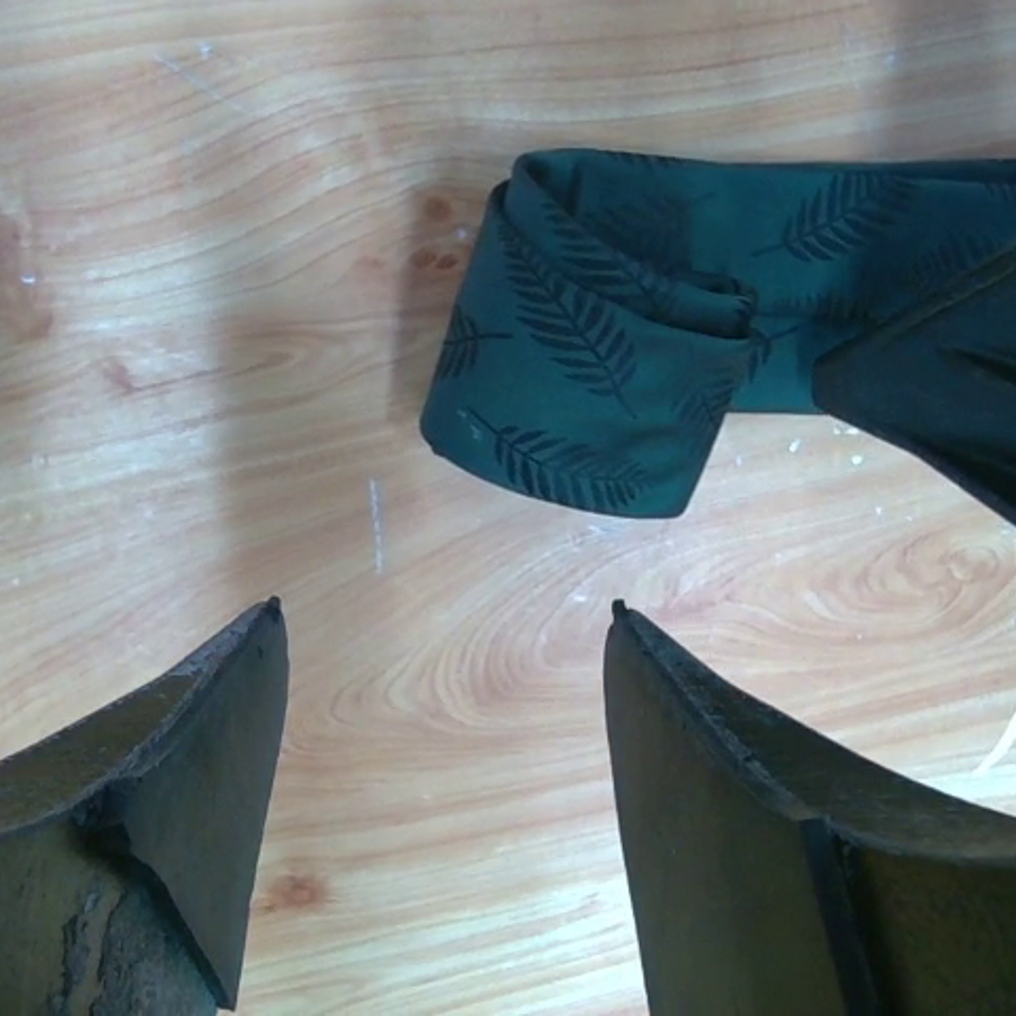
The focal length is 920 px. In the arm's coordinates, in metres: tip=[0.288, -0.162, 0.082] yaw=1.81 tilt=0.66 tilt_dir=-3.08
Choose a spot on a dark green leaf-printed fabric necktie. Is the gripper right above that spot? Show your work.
Dark green leaf-printed fabric necktie: at (672, 280)
Where the gripper would land: (403, 516)
Gap right in the picture ≈ 0.045 m
Gap up in the picture ≈ 0.055 m
Picture right, in the arm's axes = (cos(yaw), sin(yaw)) = (cos(1.81), sin(1.81)) = (-0.237, 0.972)
Picture up, in the arm's axes = (-sin(yaw), cos(yaw)) = (-0.972, -0.237)
Move = gap right × picture right + gap up × picture up = 0.045 × (-0.237, 0.972) + 0.055 × (-0.972, -0.237) = (-0.064, 0.031) m
New position = tip + move = (0.288, -0.162) + (-0.064, 0.031) = (0.224, -0.131) m
Distance to move = √((-0.064)² + 0.031²) = 0.071 m
Lined up (within 0.02 m)? 0.071 ≥ 0.02, so no
